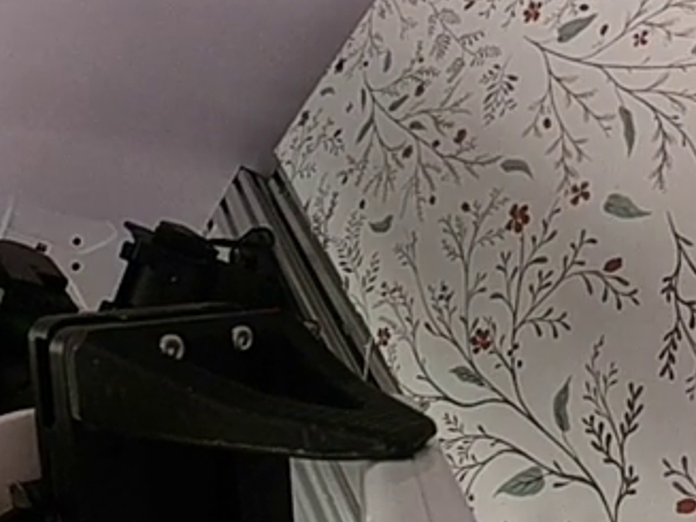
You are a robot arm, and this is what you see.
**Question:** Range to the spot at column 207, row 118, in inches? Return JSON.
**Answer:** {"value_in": 30.0}

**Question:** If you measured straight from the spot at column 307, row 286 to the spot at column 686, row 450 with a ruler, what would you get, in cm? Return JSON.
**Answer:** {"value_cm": 36.4}

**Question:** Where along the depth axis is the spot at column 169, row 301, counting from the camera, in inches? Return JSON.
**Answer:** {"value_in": 21.5}

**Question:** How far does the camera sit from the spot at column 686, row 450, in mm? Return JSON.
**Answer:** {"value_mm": 293}

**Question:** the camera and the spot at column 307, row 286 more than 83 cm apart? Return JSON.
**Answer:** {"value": false}

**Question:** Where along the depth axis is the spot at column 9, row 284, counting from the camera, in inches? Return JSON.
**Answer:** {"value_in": 10.7}

